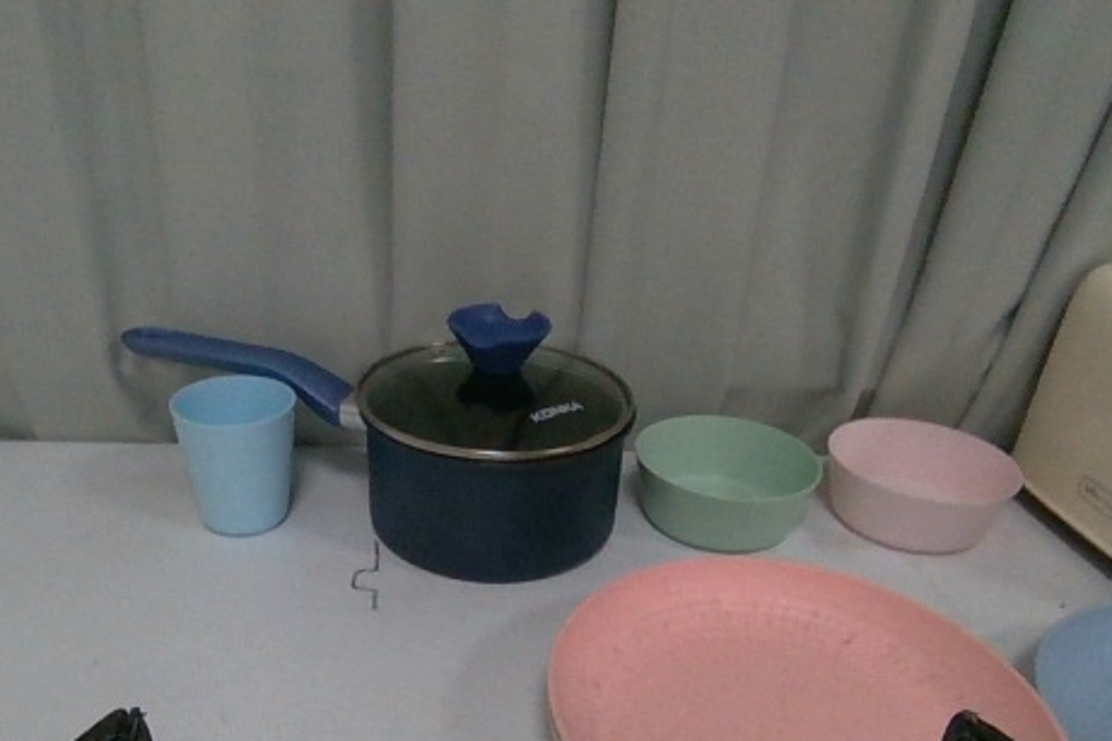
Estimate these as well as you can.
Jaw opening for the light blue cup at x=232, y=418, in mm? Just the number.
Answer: 63
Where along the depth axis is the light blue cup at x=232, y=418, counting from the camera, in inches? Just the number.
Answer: 24.4
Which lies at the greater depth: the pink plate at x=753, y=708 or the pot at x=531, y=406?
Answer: pot
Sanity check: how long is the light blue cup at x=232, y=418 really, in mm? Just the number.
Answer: 102
